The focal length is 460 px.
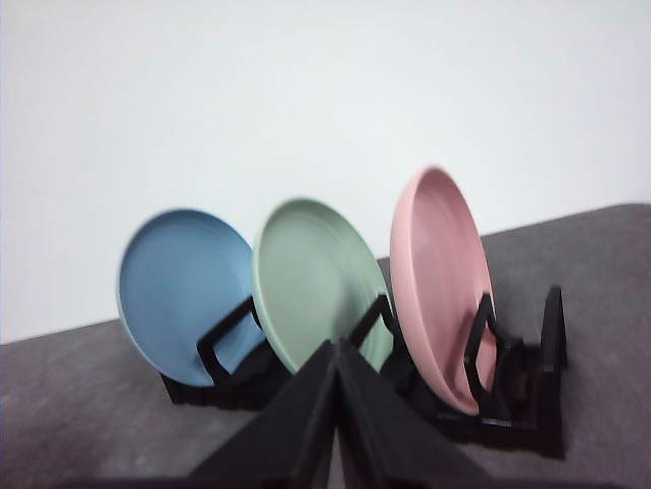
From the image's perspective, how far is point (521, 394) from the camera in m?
0.385

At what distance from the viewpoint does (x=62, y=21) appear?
2.267 feet

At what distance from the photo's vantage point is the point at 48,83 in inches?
28.29

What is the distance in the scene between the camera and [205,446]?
0.447 metres

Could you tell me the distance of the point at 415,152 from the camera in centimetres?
72.1

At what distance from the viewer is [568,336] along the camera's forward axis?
0.458m

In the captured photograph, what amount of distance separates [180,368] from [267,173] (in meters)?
0.359

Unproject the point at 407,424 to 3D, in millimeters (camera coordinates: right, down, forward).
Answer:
(14, 32, 81)

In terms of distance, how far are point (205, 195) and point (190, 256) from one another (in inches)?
9.10

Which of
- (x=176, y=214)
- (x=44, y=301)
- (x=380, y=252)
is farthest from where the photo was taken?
(x=44, y=301)

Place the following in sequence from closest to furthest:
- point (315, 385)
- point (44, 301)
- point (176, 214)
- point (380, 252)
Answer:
point (315, 385) → point (176, 214) → point (380, 252) → point (44, 301)

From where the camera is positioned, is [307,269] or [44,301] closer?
[307,269]

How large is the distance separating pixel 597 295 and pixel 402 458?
0.528 metres

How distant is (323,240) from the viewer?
1.642 feet

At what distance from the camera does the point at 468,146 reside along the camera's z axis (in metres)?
0.713

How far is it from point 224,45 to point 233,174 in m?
0.190

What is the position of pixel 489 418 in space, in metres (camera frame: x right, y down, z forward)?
(0.127, 0.134, 0.357)

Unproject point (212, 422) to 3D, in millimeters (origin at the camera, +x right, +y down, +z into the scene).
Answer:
(-116, 184, 482)

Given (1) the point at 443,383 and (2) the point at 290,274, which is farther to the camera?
(2) the point at 290,274

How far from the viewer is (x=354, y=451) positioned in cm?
8.8

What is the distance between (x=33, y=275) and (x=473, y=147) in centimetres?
77.6

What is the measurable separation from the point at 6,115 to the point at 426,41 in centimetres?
65.8

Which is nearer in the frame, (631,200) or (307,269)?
(307,269)
